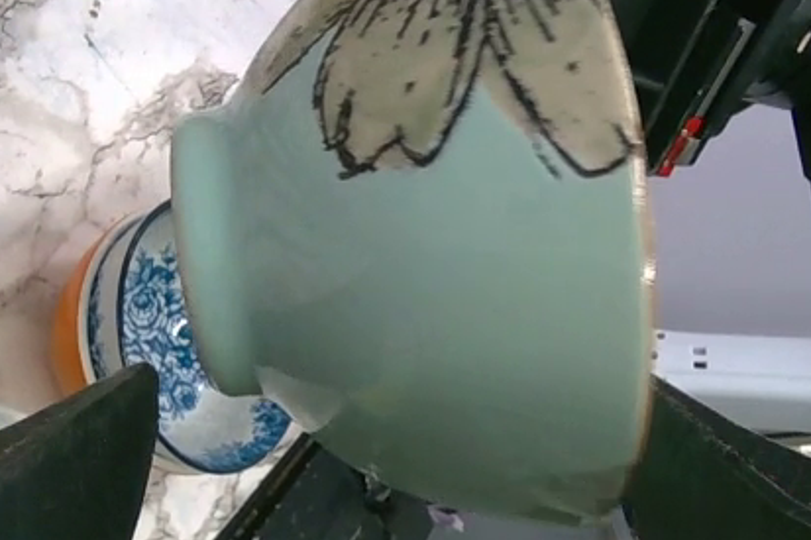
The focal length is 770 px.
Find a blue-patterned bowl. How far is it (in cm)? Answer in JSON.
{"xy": [213, 432], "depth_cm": 30.3}
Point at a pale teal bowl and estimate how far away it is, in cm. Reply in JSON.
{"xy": [409, 216], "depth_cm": 10.5}
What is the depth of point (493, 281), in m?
0.10
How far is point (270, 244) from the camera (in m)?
0.12
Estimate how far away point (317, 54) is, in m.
0.12
